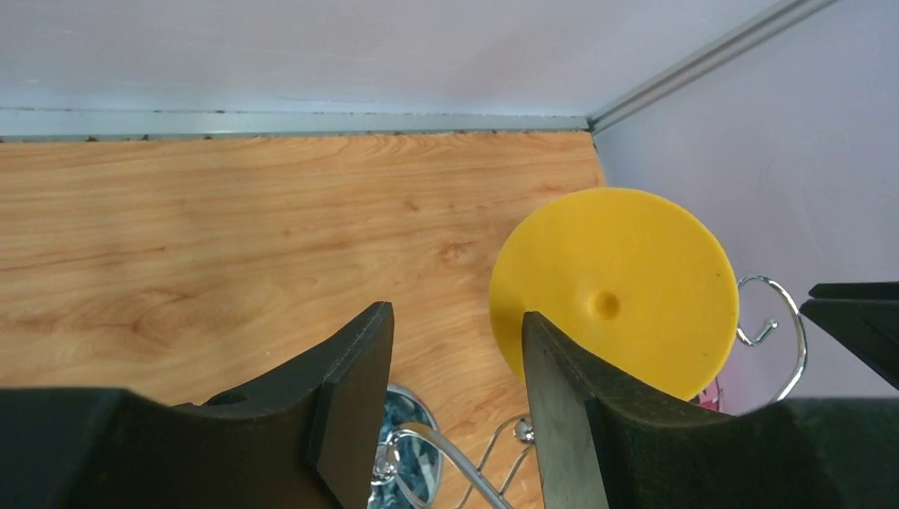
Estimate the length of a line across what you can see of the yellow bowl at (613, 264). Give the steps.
Real span ≈ 7.5 cm
Edges: (492, 273), (738, 304)
Apparent span = √((738 - 492)² + (304 - 273)²) = 248 px
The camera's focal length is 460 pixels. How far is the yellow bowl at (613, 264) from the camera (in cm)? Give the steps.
Depth = focal length × real span / apparent span = 460 × 7.5 / 248 = 13.9 cm
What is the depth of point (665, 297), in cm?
14.2
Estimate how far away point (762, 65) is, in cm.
62.5
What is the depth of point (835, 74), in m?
0.570
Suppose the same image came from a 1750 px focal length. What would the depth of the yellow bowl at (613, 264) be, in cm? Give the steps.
Depth = focal length × real span / apparent span = 1750 × 7.5 / 248 = 52.9 cm
